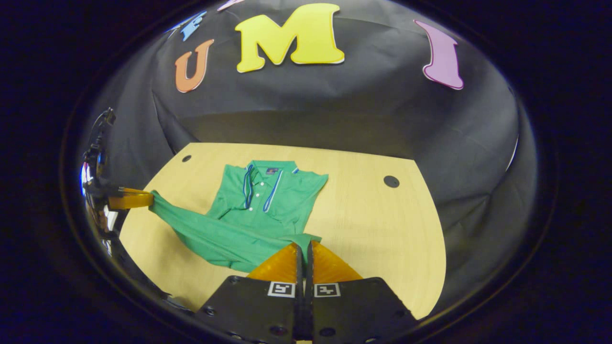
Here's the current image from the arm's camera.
How much distance separates the camera from the point at column 346, row 242? No need to be exact. Tell me briefly.
Close to 12 inches.

How much distance lies between the point at column 346, row 242 and the point at column 387, row 181, point to point? No need to be exact. Tell me briefly.
Roughly 10 inches.

Please identify which of the point at column 299, row 66 and the point at column 387, row 181 is nearest the camera. Answer in a sentence.
The point at column 299, row 66 is closest.

